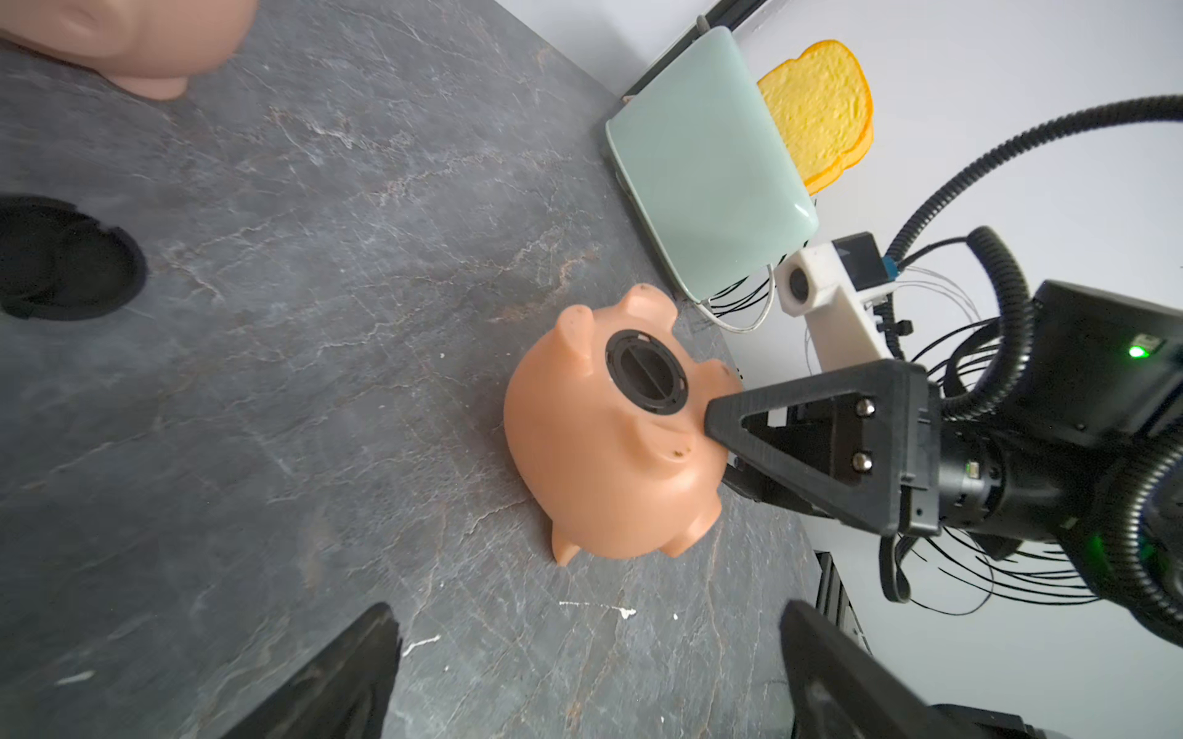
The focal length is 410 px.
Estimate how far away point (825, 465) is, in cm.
18.9
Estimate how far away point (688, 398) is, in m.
0.190
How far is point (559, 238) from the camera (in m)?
0.351
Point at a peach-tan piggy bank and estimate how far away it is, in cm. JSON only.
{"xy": [610, 393], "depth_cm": 16.9}
